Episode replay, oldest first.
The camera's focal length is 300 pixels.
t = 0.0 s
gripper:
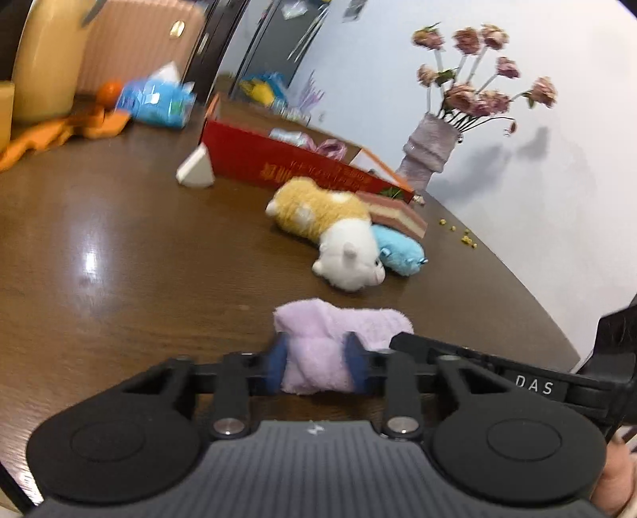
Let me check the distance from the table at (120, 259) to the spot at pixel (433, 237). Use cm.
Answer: 53.2 cm.
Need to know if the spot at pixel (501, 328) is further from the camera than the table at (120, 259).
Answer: Yes.
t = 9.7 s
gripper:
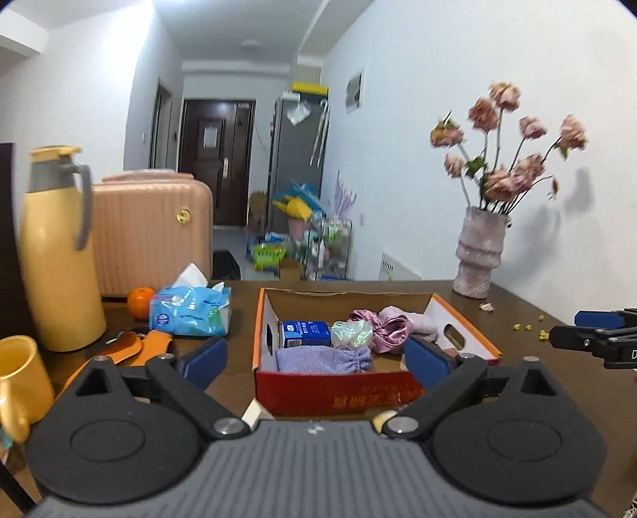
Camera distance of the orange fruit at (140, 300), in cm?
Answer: 45.2 cm.
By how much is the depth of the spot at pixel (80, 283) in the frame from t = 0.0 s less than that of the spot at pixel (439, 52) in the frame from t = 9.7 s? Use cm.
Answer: 92.5 cm.
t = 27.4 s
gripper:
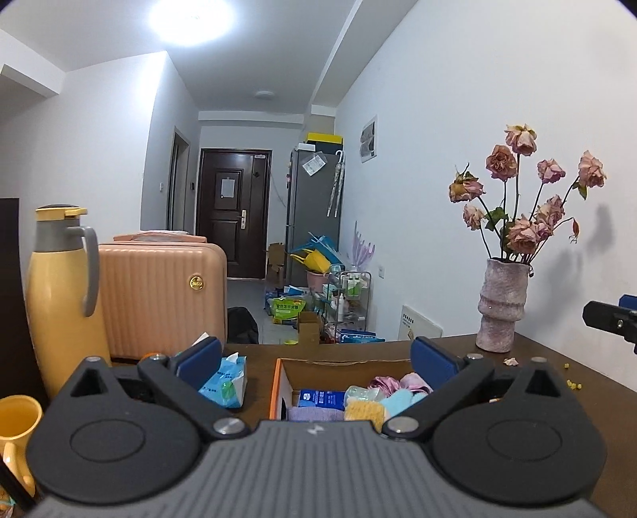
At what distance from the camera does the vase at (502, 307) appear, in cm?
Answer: 63.1 cm.
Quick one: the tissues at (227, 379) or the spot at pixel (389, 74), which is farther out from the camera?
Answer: The spot at pixel (389, 74).
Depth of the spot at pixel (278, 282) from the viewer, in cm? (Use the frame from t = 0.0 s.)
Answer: 24.1 cm.
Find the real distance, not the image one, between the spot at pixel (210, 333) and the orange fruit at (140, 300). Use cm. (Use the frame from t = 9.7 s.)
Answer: 14.7 cm.
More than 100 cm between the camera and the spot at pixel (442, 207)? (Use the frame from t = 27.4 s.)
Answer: Yes.
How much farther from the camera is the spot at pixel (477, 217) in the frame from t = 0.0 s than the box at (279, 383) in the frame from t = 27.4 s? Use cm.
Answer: 43.4 cm.
